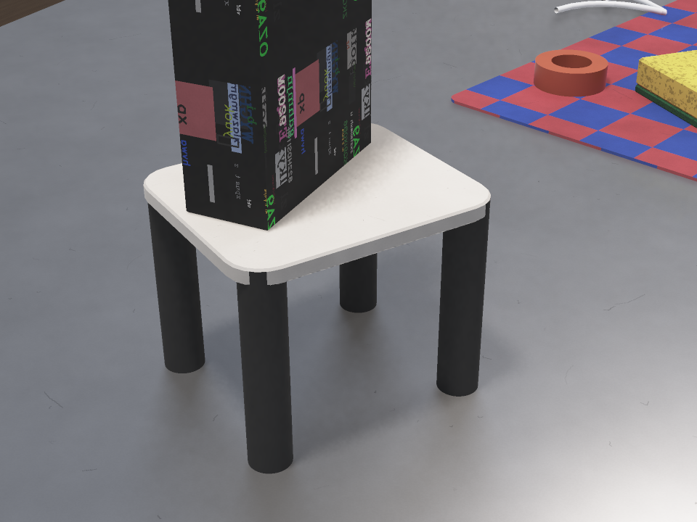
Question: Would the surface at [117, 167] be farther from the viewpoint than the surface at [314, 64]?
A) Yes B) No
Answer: A

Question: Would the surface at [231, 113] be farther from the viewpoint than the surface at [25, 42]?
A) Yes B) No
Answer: B

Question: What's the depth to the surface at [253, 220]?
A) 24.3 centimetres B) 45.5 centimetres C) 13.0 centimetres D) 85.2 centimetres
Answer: B

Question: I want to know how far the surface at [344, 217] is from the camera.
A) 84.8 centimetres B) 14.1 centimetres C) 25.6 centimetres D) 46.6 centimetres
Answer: D

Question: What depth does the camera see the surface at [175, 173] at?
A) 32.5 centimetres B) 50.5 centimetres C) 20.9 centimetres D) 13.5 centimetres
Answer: B

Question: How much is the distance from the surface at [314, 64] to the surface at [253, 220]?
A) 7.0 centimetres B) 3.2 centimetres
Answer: A

